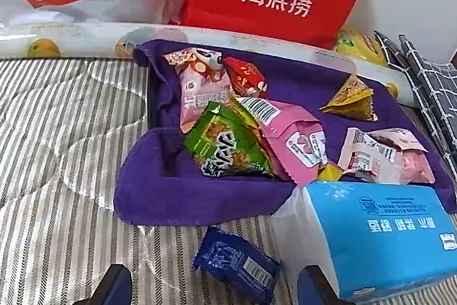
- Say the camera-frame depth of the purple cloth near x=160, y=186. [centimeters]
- It's roughly 21.2 cm from the lens.
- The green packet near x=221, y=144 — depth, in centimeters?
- Looks like 24.0 cm.
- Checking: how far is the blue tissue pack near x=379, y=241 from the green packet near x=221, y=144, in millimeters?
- That's roughly 133 mm.
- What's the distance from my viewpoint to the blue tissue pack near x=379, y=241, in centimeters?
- Roughly 19.2 cm.
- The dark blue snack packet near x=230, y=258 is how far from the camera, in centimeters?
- The camera is 20.4 cm from the dark blue snack packet near x=230, y=258.
